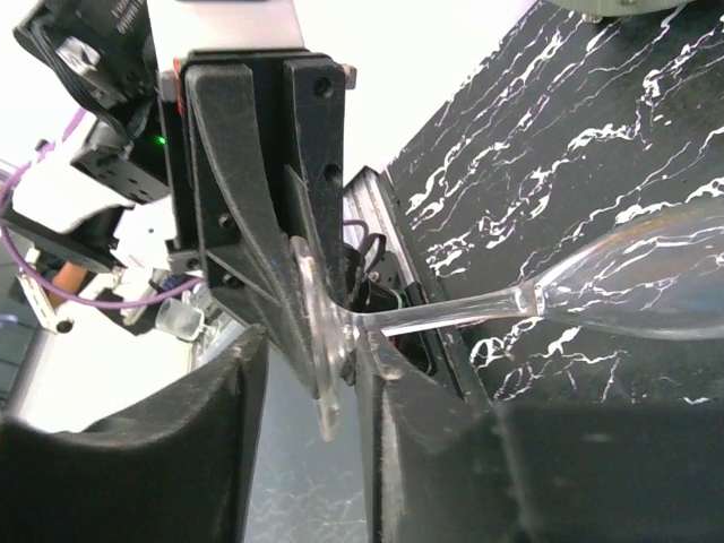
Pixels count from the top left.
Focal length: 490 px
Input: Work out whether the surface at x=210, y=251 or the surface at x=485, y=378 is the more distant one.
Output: surface at x=485, y=378
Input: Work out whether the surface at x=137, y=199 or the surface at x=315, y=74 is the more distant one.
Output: surface at x=137, y=199
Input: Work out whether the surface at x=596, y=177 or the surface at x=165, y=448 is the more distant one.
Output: surface at x=596, y=177
